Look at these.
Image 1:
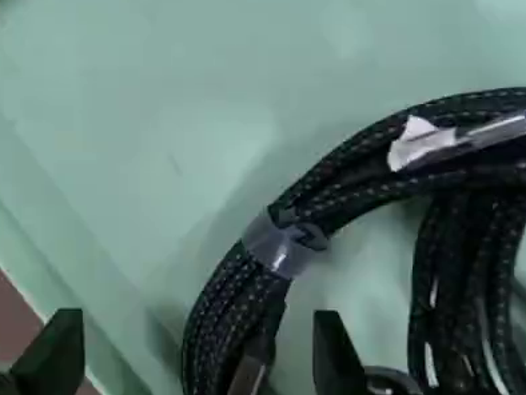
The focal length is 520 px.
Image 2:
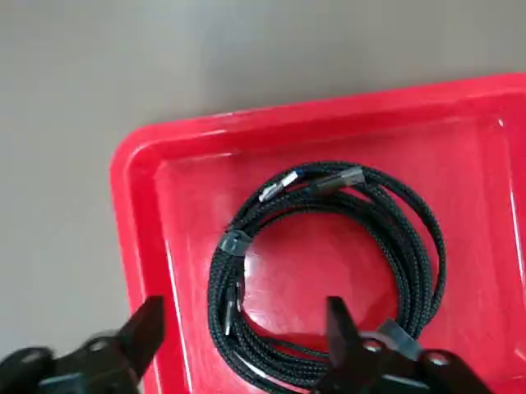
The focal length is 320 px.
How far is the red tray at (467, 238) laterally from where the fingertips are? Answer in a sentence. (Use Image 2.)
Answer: The lateral offset of the red tray at (467, 238) from the gripper fingertips is 173 millimeters to the right.
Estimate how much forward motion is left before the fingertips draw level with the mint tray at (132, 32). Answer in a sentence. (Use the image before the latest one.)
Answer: Looking down the gripper's axis, the fingertips are behind the mint tray at (132, 32) by 14 millimeters.
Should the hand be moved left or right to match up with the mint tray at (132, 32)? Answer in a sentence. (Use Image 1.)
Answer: To reach the mint tray at (132, 32), the hand has to go left.
